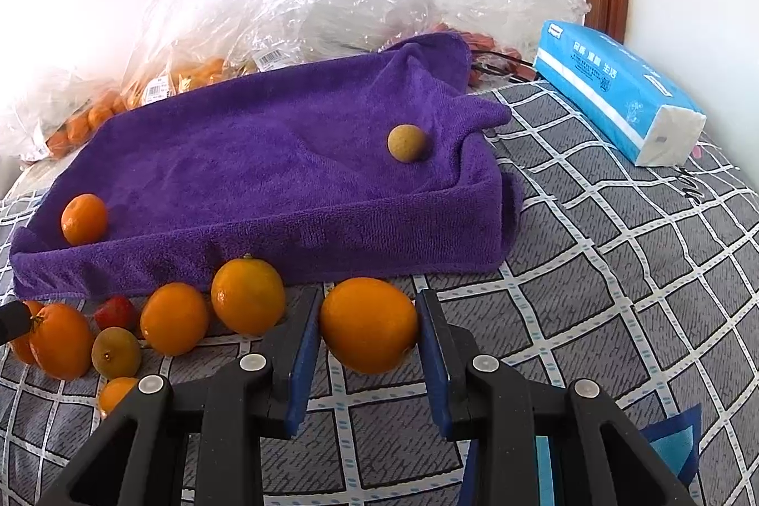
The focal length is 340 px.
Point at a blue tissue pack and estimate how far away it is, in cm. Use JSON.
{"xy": [635, 105], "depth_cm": 17.5}
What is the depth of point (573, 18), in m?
0.348
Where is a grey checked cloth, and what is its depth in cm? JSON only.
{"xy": [657, 285], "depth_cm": 12.5}
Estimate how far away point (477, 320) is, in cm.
13.7
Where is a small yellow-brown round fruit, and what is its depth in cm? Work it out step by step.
Location: (407, 143)
Endpoints: (393, 128), (421, 157)
Apparent size = √((421 − 393)² + (157 − 128)²) = 40 px
Real size ≈ 2.5 cm
Distance from the camera = focal length × real size / apparent size = 340 × 2.5 / 40 = 21.2 cm
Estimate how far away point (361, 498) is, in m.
0.088
